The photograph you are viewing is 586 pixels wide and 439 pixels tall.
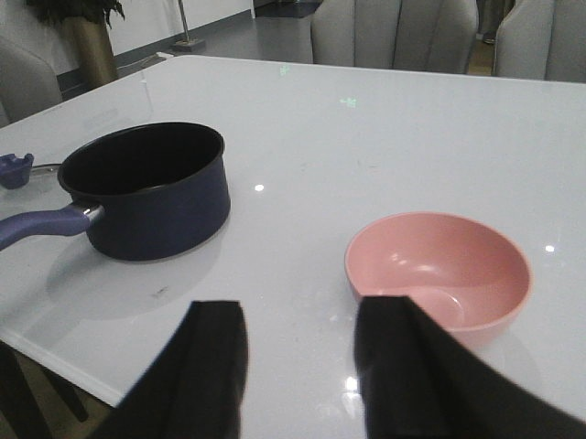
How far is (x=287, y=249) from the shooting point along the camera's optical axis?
18.32 inches

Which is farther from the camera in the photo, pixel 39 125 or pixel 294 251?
pixel 39 125

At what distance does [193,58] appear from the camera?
113.3cm

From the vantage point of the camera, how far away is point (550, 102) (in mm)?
755

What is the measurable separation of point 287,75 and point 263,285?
0.663 meters

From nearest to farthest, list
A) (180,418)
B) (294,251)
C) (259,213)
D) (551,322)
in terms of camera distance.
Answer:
(180,418), (551,322), (294,251), (259,213)

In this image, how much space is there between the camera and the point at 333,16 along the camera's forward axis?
136.5 cm

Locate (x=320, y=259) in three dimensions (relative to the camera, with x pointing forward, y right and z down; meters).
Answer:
(0.448, 0.030, 0.050)

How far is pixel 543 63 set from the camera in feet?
3.732

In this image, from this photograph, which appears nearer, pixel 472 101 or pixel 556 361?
pixel 556 361

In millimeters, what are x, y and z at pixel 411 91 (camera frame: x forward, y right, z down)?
(842, 225, -218)

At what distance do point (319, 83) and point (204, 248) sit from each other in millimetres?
553

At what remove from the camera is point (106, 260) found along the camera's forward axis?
0.467m

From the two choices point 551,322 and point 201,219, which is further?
point 201,219

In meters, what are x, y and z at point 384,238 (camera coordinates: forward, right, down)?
(0.390, 0.081, 0.026)

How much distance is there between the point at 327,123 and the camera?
2.439ft

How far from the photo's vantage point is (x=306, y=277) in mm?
426

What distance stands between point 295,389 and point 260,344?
0.050 metres

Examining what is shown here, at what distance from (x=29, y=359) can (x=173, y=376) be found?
0.368m

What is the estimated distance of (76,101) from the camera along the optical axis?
0.908 meters

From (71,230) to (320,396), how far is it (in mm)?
254

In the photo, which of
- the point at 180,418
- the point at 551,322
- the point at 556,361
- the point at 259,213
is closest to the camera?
the point at 180,418
